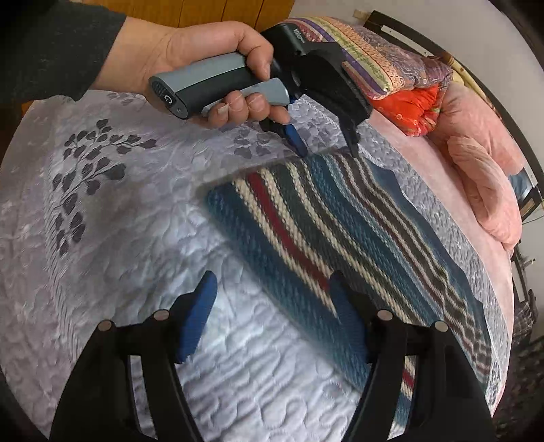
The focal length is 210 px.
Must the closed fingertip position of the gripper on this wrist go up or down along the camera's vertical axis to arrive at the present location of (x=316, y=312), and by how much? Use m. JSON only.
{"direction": "down", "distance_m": 0.038}

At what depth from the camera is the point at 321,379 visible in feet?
0.447

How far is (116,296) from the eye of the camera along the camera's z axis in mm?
118

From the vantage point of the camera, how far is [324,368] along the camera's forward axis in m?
0.143

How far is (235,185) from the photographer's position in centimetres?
18.7

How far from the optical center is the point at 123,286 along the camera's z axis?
124 millimetres

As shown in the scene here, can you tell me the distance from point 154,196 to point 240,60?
0.139m

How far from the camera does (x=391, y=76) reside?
0.417 meters

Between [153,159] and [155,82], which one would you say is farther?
[153,159]

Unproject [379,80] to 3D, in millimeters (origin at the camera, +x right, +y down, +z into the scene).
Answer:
(308, -411, 438)

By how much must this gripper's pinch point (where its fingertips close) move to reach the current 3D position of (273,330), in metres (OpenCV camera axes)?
(-0.001, 0.048, 0.020)

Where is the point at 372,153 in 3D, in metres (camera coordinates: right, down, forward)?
(0.180, -0.126, 0.331)

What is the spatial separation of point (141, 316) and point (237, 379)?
84 millimetres

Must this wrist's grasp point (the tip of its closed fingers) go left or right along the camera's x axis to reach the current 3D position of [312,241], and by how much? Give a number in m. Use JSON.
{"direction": "right", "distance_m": 0.035}

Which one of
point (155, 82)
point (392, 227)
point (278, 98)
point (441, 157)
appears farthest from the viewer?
point (441, 157)

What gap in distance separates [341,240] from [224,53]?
200 millimetres

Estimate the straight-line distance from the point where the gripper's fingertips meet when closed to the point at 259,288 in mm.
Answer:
39

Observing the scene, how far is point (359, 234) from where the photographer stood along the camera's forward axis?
0.210 meters

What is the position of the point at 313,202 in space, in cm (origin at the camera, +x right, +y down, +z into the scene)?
(4.1, -2.1, 21.0)

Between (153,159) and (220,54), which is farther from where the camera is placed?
(153,159)

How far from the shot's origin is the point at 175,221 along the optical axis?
6.41 inches

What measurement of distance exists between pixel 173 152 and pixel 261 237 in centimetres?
13.4

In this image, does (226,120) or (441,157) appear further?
(441,157)

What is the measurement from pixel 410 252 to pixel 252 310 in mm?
207

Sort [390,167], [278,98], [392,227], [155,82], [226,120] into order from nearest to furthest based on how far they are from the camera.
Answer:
[155,82], [226,120], [278,98], [392,227], [390,167]

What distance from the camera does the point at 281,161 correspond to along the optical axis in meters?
0.239

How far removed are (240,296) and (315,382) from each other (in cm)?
9.9
